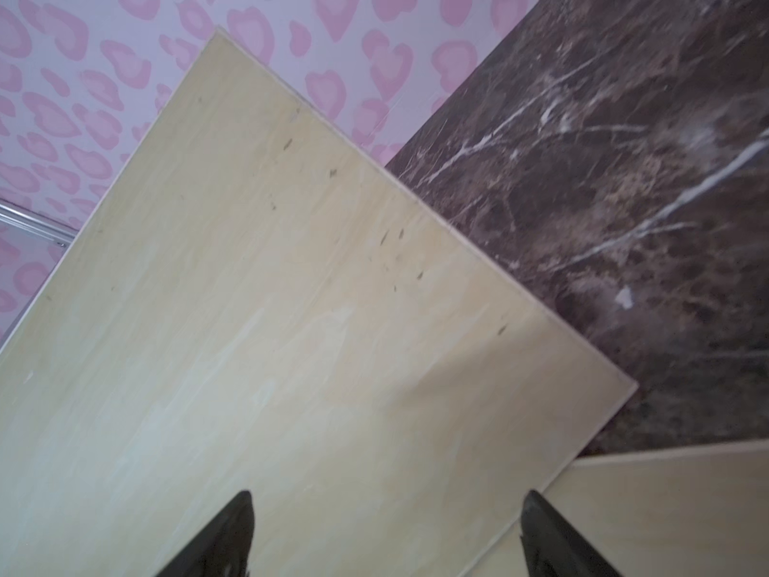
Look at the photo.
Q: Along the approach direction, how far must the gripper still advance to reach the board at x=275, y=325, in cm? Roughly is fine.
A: about 10 centimeters
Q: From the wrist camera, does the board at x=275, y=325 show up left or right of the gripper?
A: left
